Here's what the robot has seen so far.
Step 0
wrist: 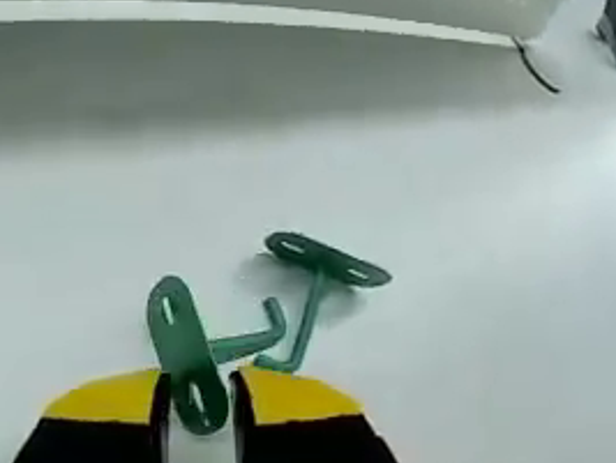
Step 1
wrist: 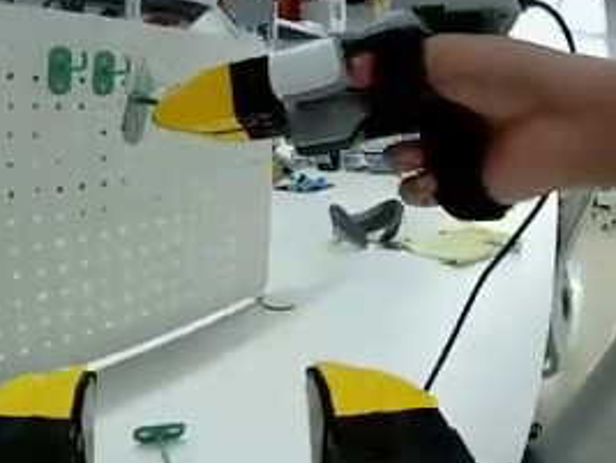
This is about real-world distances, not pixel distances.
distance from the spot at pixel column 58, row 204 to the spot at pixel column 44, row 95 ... 10 cm
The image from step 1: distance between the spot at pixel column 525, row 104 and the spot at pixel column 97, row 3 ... 336 cm
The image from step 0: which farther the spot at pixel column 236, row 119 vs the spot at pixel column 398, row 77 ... the spot at pixel column 398, row 77
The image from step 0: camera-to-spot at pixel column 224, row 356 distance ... 14 cm
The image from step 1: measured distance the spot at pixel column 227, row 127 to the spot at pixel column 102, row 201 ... 29 cm
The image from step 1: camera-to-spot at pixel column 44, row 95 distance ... 37 cm
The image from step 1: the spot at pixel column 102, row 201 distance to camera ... 45 cm
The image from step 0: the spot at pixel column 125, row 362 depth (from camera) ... 13 cm
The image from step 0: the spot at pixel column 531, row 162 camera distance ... 30 cm
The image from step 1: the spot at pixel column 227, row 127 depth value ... 21 cm
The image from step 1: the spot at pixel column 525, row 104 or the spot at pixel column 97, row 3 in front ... the spot at pixel column 525, row 104
